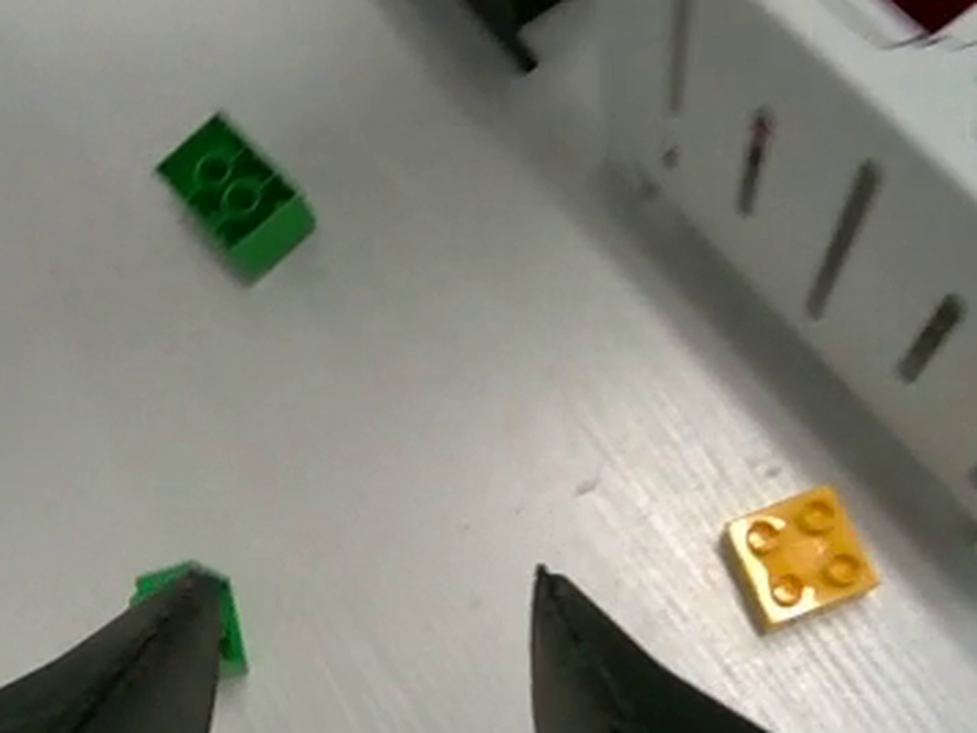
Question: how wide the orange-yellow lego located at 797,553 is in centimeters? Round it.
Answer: 3 cm.

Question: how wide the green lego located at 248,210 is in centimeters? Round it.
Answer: 3 cm.

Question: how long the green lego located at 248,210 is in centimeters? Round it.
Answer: 5 cm.

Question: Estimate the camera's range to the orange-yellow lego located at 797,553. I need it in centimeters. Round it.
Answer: 30 cm.

